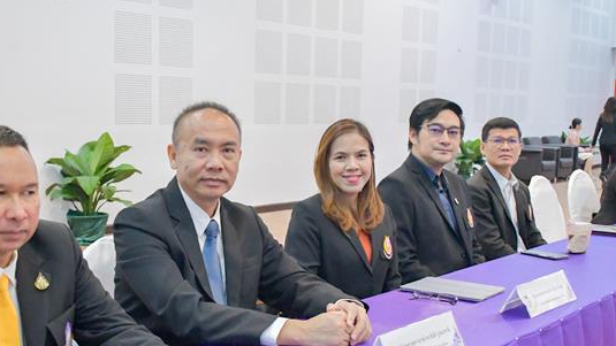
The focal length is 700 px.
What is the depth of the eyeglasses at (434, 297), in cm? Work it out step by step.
Edges: (411, 294), (457, 301)
Physical span ~ 14.5 cm
Apparent span = sqrt((457 - 411)**2 + (301 - 294)**2) = 47 px
Distance = focal length * physical span / apparent span = 700 * 14.5 / 47 = 216.0 cm
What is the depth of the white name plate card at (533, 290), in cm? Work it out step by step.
Edges: (499, 312), (570, 284)
Physical span ~ 21.6 cm
Apparent span = sqrt((570 - 499)**2 + (312 - 284)**2) = 76 px
Distance = focal length * physical span / apparent span = 700 * 21.6 / 76 = 198.9 cm
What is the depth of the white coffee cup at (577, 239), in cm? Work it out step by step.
Edges: (579, 221), (579, 254)
Physical span ~ 13.7 cm
Apparent span = 254 - 221 = 33 px
Distance = focal length * physical span / apparent span = 700 * 13.7 / 33 = 290.6 cm
